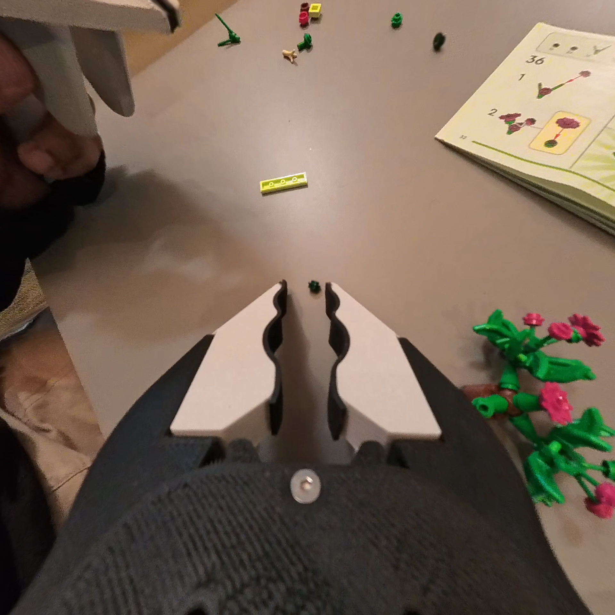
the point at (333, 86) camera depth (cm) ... 18.4
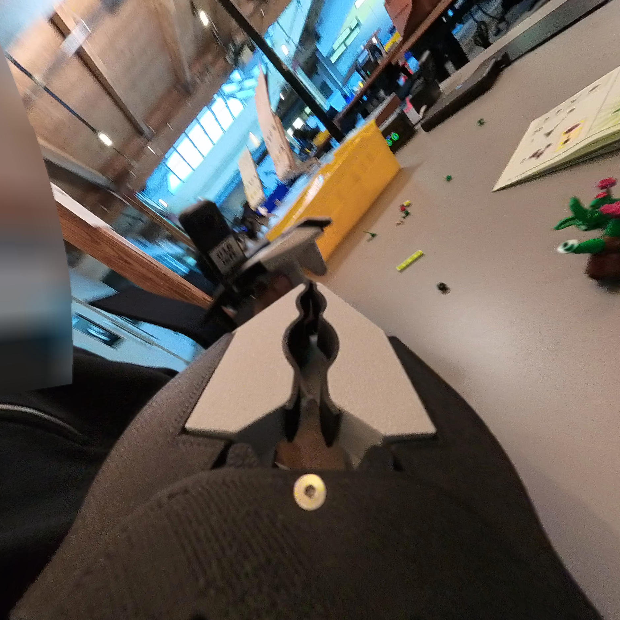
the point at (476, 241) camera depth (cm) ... 24.3
